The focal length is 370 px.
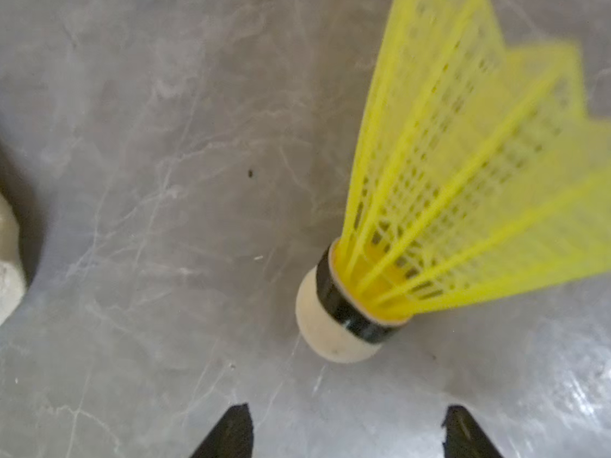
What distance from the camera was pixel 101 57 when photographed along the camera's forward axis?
123 mm

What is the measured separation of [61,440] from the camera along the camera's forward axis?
0.15 meters

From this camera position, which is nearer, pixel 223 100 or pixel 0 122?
pixel 223 100

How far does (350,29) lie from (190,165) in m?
0.06

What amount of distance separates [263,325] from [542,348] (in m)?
0.08

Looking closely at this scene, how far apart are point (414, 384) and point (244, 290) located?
0.06 m

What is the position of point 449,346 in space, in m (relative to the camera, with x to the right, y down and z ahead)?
(0.042, 0.031, 0.103)

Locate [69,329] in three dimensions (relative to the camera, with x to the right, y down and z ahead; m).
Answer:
(-0.084, 0.034, 0.141)

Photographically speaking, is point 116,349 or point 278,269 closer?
point 278,269

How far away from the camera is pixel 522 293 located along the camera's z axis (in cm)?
9.5

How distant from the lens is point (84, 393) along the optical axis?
0.14 meters

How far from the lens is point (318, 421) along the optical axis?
0.12 metres

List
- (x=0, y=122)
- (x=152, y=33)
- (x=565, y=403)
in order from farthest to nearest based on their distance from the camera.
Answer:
1. (x=0, y=122)
2. (x=152, y=33)
3. (x=565, y=403)

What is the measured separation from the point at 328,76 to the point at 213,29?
0.127ft

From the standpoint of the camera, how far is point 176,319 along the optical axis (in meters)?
0.13

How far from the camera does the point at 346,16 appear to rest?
101mm

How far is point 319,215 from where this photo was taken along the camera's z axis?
0.359ft

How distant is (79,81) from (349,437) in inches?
5.42

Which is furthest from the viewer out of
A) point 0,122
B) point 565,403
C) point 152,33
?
point 0,122

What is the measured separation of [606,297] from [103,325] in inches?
6.17

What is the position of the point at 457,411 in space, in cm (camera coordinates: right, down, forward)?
(3.8, 4.2, 8.8)

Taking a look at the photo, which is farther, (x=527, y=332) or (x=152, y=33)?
(x=152, y=33)

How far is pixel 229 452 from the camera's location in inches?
3.27
